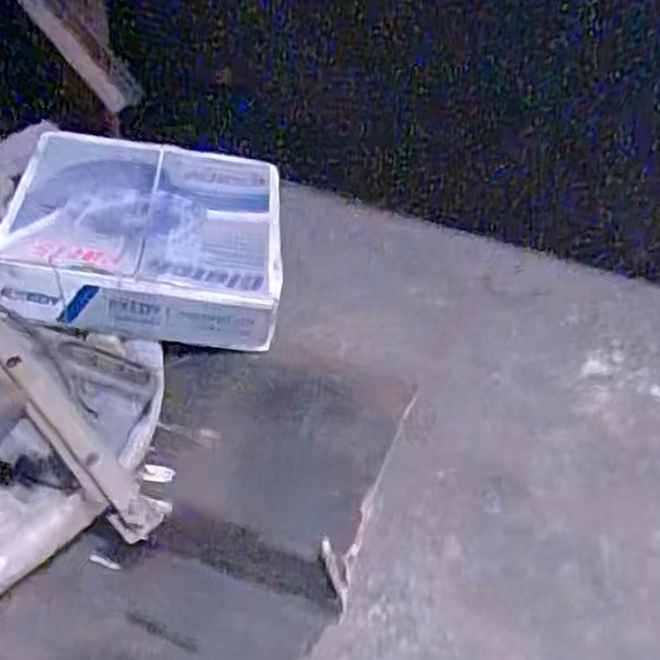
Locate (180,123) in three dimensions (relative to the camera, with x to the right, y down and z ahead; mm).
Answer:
(-227, -315, 1259)

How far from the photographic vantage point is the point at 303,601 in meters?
0.797

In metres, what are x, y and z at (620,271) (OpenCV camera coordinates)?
(0.413, -0.083, 1.212)

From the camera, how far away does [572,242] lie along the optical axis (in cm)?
120.4

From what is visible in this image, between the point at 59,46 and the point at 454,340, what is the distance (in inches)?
27.61

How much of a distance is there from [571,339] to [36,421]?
0.691 metres

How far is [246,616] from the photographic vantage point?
30.94 inches

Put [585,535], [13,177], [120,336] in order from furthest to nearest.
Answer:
[13,177] → [120,336] → [585,535]

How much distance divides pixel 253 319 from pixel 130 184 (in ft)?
1.040

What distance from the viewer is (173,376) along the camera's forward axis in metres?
0.990

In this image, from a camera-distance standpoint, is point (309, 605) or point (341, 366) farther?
point (341, 366)

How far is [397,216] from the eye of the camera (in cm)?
126.7

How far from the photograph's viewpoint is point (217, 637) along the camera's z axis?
2.517ft

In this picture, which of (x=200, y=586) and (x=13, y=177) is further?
(x=13, y=177)

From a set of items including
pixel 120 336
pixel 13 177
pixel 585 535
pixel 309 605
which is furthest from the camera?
pixel 13 177

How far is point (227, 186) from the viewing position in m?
1.203

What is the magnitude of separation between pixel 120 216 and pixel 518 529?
63.6cm

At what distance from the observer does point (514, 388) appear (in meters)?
1.042

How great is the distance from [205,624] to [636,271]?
0.796 metres

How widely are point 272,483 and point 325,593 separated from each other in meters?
0.150

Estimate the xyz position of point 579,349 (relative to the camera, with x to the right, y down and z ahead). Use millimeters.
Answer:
(327, 26, 1107)

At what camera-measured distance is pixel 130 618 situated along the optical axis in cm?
77.5

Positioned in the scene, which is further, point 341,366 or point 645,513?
point 341,366
